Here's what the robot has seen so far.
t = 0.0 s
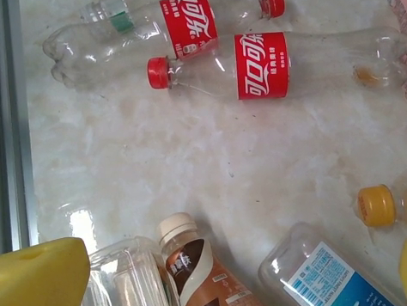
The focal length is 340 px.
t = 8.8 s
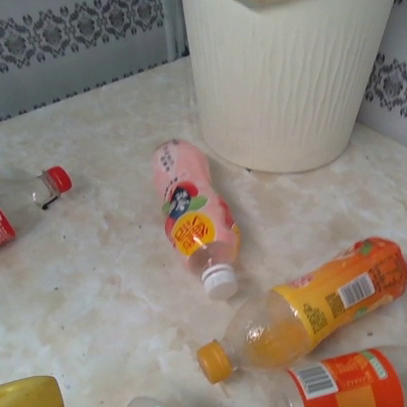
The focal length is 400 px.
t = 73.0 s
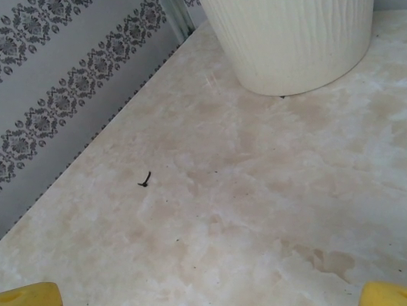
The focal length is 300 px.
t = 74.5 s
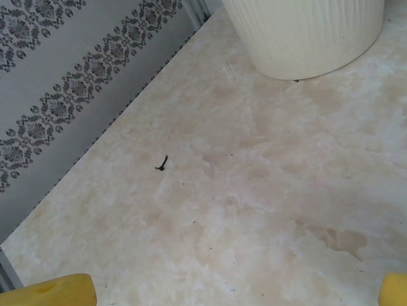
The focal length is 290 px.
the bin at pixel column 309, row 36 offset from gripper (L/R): 0.10m to the right
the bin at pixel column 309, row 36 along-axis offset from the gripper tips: 0.36m
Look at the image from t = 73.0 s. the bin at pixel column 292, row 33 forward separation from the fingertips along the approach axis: 0.35m
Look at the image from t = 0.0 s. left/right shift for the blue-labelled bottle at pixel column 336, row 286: 0.06m to the right
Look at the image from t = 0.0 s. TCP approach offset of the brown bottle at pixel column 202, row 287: 0.09m
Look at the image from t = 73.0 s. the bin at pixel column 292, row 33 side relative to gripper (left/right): right
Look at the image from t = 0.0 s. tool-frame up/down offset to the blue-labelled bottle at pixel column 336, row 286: 0.11m down
